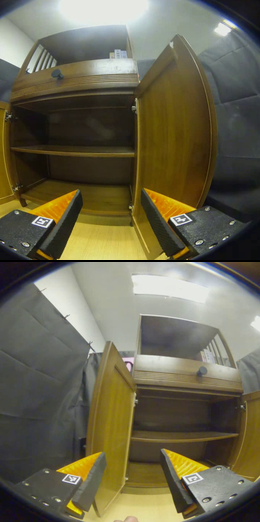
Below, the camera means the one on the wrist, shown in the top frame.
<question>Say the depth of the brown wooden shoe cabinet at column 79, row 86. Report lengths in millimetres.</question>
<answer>It's 380 millimetres away.</answer>
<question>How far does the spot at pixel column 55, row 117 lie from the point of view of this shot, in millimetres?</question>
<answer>I'd say 688 millimetres.</answer>
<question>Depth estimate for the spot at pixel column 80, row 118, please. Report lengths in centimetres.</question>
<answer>Somewhere near 71 centimetres.</answer>
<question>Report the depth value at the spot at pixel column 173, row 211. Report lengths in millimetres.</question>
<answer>Close to 81 millimetres.</answer>
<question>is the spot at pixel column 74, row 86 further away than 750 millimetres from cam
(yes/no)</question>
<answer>No.</answer>
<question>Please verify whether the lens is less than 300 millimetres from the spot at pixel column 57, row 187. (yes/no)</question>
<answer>No.</answer>
